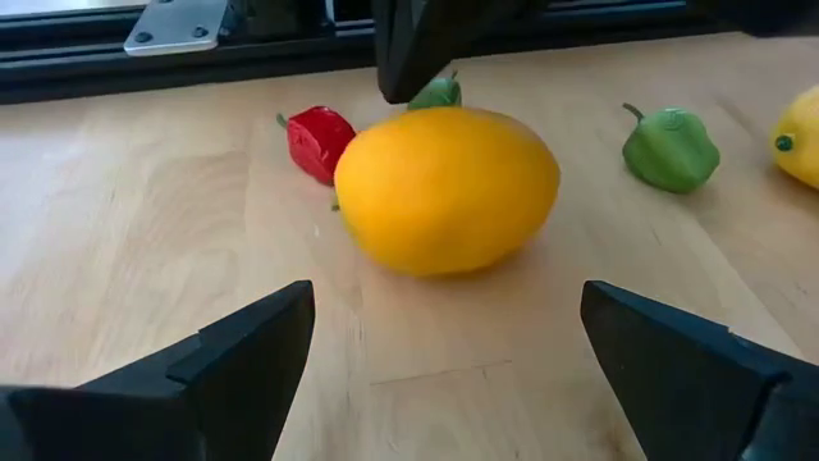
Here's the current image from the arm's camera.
<question>which way sideways does the red pepper @ (320, 129) need to go in the picture to line up with the gripper?</question>
<answer>right</answer>
<question>Which lateral direction in the image, right or left, should the green pepper @ (669, 149) be shifted to align with the gripper?</question>
<answer>left</answer>
<question>The yellow lemon @ (448, 173): which way does the green pepper @ (669, 149) have to move to get there, right or left?</question>
<answer>left</answer>
